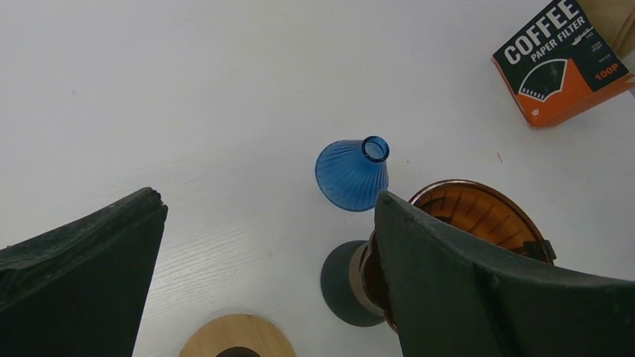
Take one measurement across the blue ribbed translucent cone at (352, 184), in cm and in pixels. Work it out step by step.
True size ~ 8.5 cm
Edges: (352, 140), (352, 210)
Apparent size = 210 - 140 = 70 px
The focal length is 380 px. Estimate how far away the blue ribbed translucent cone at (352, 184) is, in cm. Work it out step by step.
Depth = focal length * true size / apparent size = 380 * 8.5 / 70 = 46.1 cm
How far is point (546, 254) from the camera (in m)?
0.25
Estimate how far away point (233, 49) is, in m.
0.52
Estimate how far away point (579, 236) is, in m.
0.49
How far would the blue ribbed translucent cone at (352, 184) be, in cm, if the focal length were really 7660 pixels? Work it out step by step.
Depth = focal length * true size / apparent size = 7660 * 8.5 / 70 = 930.1 cm
